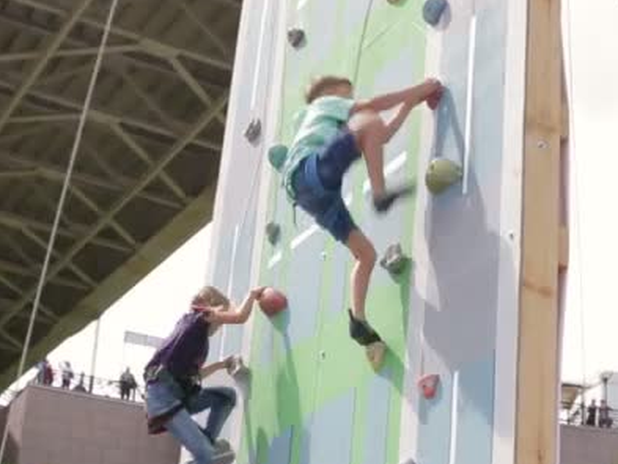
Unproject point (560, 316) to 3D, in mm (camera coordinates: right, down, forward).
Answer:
(895, 302, 5707)

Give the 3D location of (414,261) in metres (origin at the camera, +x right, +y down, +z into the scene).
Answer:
(0.42, 0.12, 6.48)

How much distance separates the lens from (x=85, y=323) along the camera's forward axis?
25180 millimetres

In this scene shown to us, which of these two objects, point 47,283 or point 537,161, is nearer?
point 537,161

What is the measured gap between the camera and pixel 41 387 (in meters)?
40.2

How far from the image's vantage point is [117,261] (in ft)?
76.1

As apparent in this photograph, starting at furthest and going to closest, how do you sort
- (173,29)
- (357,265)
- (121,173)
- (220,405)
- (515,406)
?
1. (121,173)
2. (173,29)
3. (220,405)
4. (357,265)
5. (515,406)

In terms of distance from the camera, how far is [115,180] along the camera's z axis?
2085 cm

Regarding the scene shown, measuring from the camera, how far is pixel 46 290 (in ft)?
80.5

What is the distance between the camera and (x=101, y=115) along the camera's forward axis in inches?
749

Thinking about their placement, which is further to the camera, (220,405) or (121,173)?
(121,173)

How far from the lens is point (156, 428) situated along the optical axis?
7459 millimetres

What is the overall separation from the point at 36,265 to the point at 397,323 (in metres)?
18.1

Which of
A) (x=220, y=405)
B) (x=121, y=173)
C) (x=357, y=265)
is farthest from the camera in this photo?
(x=121, y=173)

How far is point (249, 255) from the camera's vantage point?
8.31m

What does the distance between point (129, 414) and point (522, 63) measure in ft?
115

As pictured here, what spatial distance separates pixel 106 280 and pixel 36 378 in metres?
17.5

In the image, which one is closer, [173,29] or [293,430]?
[293,430]

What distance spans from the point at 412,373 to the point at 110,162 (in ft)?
49.3

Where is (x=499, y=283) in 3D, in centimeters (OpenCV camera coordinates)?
(69, 19, 580)

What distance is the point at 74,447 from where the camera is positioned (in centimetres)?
3949

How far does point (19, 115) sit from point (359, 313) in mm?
13677

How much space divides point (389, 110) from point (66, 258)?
16378mm
